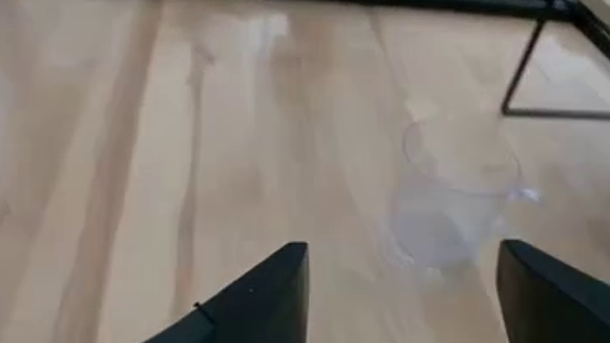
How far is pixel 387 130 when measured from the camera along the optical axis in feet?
1.518

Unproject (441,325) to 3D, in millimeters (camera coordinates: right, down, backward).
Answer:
(83, 94, -317)

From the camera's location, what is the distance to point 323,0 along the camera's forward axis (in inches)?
25.55

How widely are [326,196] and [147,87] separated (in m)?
0.193

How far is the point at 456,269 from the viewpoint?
1.150 feet

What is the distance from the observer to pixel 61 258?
0.328 meters

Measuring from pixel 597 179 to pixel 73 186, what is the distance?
0.418 meters

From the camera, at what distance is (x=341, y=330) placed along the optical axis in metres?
0.308

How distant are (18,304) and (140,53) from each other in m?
0.278

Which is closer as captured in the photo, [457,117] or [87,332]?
[87,332]

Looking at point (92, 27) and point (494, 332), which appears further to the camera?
point (92, 27)

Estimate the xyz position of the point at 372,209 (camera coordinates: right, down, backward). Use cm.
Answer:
(5.0, 2.8, -38.8)

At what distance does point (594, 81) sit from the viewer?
58.2 centimetres

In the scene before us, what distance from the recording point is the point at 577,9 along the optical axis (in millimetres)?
697

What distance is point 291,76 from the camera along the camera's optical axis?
1.684ft

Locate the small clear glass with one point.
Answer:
(452, 196)

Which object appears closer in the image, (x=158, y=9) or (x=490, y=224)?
(x=490, y=224)

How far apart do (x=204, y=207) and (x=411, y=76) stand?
0.275 m
